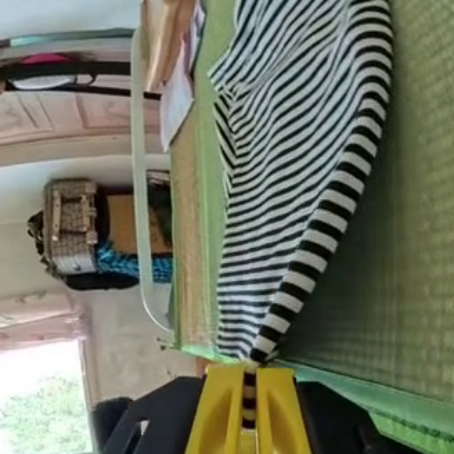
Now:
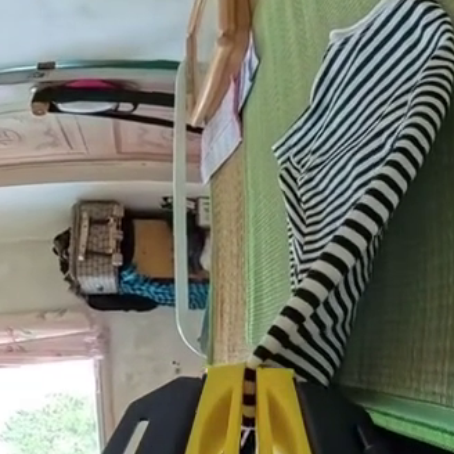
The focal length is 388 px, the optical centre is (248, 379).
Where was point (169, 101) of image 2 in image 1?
[126, 69]
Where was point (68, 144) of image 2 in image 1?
[33, 123]
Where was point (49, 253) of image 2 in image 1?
[24, 236]
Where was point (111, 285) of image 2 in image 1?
[88, 264]
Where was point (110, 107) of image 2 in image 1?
[67, 80]
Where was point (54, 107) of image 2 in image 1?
[11, 85]
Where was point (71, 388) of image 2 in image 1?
[63, 370]
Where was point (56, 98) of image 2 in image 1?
[11, 76]
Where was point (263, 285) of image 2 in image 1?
[216, 249]
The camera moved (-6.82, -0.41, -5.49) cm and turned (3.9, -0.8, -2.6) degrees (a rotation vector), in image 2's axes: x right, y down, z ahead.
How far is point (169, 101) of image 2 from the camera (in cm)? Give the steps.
Same point in image 1: (126, 69)
Lens distortion: too large to triangulate
Estimated depth ≈ 125.3 cm
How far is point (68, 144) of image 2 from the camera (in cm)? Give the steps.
Same point in image 1: (33, 123)
Lens distortion: too large to triangulate
Estimated depth ≈ 178.4 cm
